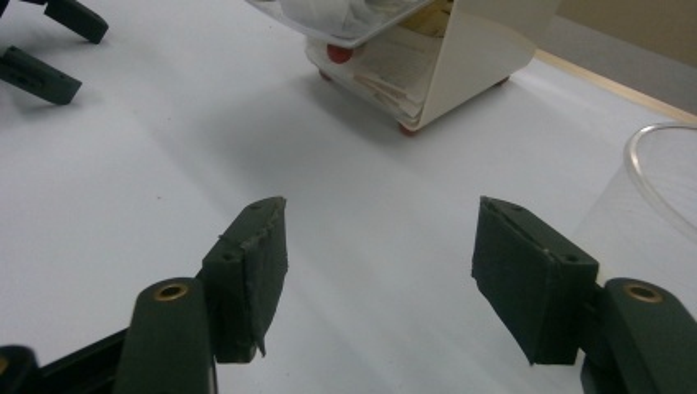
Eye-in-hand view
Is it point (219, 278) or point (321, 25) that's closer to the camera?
point (219, 278)
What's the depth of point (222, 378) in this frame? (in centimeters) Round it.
15
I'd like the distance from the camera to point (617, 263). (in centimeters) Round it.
13
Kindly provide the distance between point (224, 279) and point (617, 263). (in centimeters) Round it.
14
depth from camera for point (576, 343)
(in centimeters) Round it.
7
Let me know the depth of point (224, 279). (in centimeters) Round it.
7
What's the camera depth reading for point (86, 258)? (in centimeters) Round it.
18
